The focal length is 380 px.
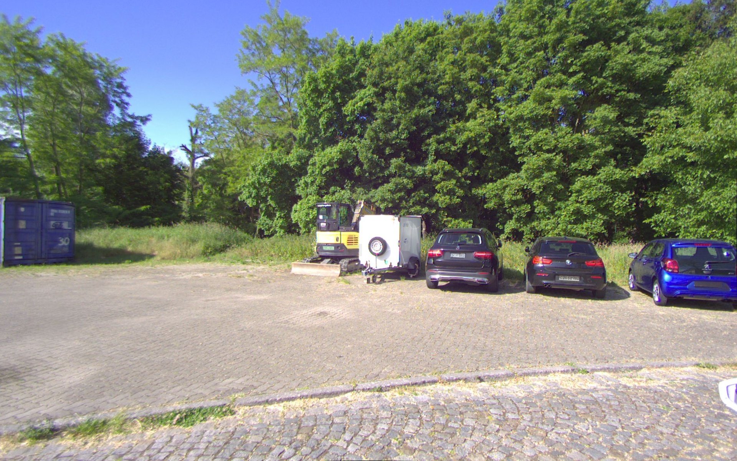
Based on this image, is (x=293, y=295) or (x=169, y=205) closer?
(x=293, y=295)

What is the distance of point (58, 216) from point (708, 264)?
72.6 feet

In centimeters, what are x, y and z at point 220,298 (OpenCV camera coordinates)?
(-348, 144, 872)

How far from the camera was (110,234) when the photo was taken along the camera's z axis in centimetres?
2087

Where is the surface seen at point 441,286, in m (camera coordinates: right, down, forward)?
(1.91, 1.40, 10.28)

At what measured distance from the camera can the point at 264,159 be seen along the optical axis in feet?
86.1

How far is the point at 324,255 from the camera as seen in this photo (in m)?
14.7

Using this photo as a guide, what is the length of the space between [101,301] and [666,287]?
12021mm

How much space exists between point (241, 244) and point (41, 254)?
846 cm

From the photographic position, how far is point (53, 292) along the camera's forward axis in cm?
878

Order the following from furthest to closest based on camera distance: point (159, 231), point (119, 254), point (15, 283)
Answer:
point (159, 231) > point (119, 254) > point (15, 283)

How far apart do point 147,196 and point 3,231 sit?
18132 millimetres

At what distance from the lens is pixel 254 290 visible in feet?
31.6

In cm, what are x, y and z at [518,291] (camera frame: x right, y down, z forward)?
(368, 141, 944)

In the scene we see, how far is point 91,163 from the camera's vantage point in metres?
30.1

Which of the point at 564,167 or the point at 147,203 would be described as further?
the point at 147,203

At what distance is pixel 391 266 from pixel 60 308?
26.8 ft

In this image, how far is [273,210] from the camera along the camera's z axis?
29.5 m

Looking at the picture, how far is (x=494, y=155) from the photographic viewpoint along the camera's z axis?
2364 centimetres

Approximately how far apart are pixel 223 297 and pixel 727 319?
10.3 metres

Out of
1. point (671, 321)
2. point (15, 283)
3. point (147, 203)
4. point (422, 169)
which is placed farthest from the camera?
point (147, 203)

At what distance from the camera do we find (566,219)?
20994 mm

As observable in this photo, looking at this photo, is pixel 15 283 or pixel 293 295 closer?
pixel 293 295
